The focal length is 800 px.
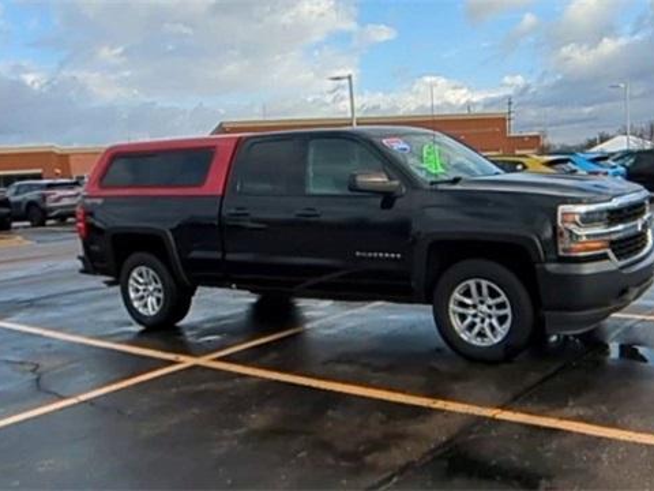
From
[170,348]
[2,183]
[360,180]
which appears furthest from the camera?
[2,183]

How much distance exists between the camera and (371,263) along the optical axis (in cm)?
673

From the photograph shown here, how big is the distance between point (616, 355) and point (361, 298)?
7.03ft

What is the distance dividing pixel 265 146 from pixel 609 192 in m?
3.18

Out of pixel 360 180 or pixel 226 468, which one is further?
pixel 360 180

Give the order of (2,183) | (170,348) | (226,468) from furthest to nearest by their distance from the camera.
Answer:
(2,183) → (170,348) → (226,468)

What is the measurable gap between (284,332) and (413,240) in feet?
6.88

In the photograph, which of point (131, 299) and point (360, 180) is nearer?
point (360, 180)

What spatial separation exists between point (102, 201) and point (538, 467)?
6.06 m

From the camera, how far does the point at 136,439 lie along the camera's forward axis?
16.7ft

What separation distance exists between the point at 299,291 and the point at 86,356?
6.69 ft

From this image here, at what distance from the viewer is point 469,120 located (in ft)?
249

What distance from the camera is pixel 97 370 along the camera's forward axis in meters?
6.94

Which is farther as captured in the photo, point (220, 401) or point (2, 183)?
point (2, 183)

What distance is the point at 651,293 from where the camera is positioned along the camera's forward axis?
28.1 feet

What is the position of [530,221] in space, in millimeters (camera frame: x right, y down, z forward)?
(1509, -177, 5876)

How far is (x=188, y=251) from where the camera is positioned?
316 inches

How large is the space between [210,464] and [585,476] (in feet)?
6.69

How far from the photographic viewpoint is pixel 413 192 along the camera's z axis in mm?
6449

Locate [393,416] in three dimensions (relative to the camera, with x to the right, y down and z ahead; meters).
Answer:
(0.43, 1.11, 5.17)

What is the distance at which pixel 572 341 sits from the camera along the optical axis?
6.69 metres

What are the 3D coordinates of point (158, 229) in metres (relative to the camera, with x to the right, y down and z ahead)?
(-1.70, -0.16, 8.19)

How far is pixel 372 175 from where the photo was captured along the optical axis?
6478 millimetres
